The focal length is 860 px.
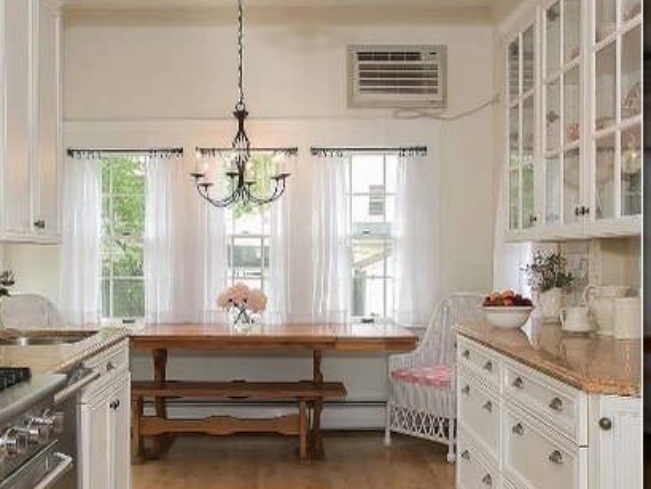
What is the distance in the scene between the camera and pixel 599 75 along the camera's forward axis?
10.9ft

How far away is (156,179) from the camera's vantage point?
560 centimetres

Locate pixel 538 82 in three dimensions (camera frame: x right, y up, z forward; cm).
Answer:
(98, 75, 406)

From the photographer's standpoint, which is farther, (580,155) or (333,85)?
(333,85)

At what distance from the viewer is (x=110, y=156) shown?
566cm

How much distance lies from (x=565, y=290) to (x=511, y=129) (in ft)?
3.36

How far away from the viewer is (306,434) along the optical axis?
5008 millimetres

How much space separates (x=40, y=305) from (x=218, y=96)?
177 cm

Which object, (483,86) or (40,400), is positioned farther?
(483,86)

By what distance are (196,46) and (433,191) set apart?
1.82 meters

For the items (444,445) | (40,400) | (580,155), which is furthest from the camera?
(444,445)

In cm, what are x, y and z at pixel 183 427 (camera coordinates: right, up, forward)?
(-78, -101, 471)

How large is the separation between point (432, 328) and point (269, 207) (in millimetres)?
1293

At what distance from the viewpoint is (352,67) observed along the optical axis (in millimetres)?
5644

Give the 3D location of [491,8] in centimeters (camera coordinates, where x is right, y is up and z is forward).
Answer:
(107, 153, 572)

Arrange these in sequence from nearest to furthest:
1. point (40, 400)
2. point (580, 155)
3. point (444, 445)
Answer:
1. point (40, 400)
2. point (580, 155)
3. point (444, 445)

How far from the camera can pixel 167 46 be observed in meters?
5.66

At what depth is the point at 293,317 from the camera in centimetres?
560

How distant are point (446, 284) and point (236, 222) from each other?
143 cm

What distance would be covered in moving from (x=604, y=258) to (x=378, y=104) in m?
2.21

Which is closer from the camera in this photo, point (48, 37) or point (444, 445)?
point (48, 37)

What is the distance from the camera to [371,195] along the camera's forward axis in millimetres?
5718

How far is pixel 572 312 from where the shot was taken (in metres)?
3.54
